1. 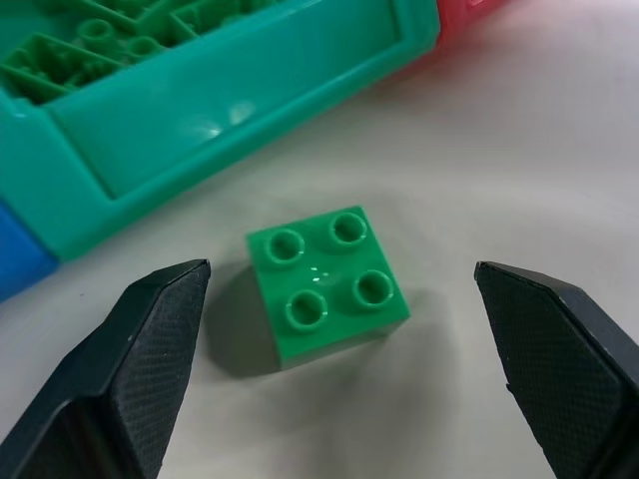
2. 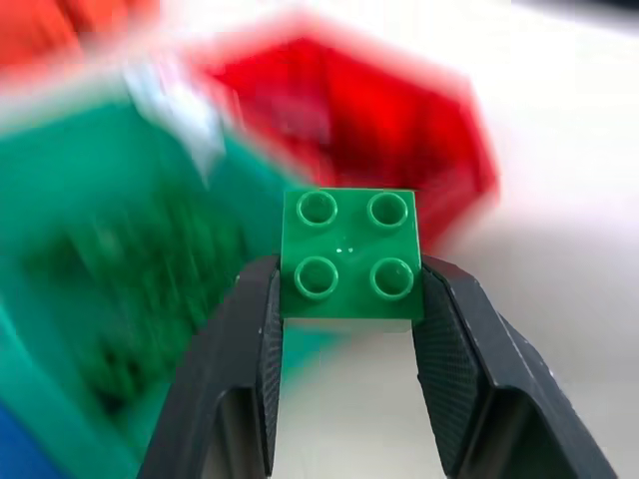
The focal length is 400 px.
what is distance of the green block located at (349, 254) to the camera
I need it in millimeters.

Approximately 90 millimetres.

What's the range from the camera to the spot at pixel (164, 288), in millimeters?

Maybe 209 millimetres.

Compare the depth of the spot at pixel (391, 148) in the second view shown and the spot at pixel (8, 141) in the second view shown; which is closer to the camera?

The spot at pixel (8, 141) in the second view shown is closer to the camera.

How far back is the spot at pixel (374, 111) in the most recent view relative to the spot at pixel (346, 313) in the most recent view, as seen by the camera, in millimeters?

Around 196 millimetres, I think.

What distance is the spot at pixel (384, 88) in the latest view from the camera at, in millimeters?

Somewhere near 268 millimetres.

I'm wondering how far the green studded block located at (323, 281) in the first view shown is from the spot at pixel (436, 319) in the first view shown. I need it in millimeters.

I get 39 millimetres.

